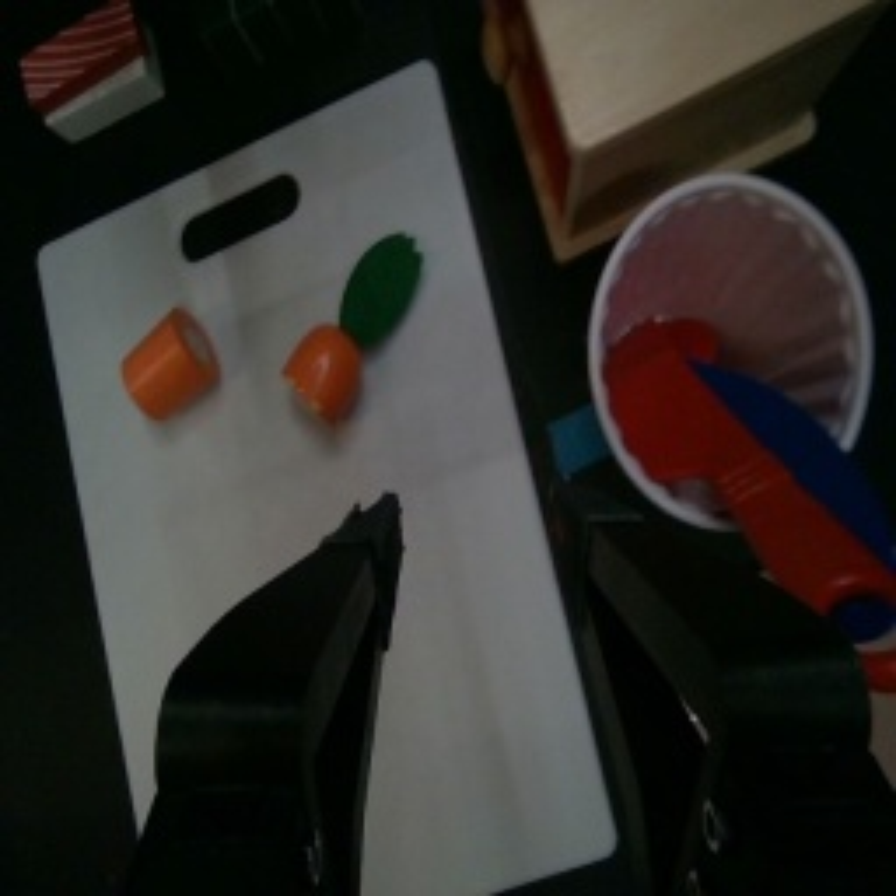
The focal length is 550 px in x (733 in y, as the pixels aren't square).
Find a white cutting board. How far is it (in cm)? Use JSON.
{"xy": [488, 775], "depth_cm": 31.1}
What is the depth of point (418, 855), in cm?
31.2
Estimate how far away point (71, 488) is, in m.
0.367
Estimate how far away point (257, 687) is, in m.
0.072
